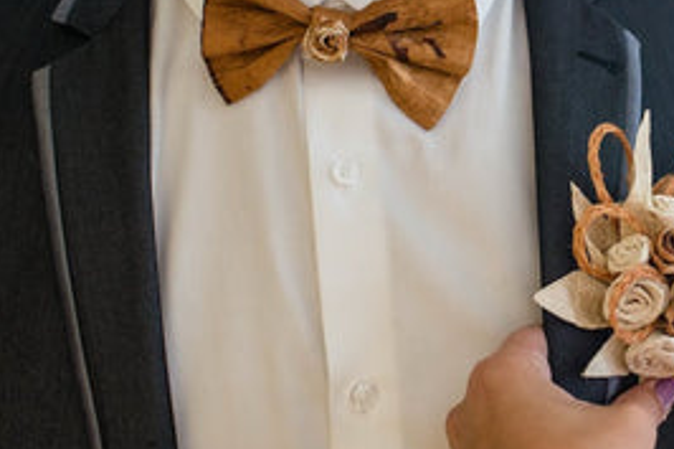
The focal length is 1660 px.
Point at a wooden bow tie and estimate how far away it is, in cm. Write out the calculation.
Pixel: (376, 31)
Endpoints: (203, 21), (472, 46)
Size in the image = sqrt((472 - 203)^2 + (46 - 21)^2) = 270 px
Real size: about 11.3 cm
Depth = focal length * real size / size in the image = 1660 * 11.3 / 270 = 69.5 cm
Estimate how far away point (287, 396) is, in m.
0.707
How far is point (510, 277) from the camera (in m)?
0.723
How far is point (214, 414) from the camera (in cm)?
70.5
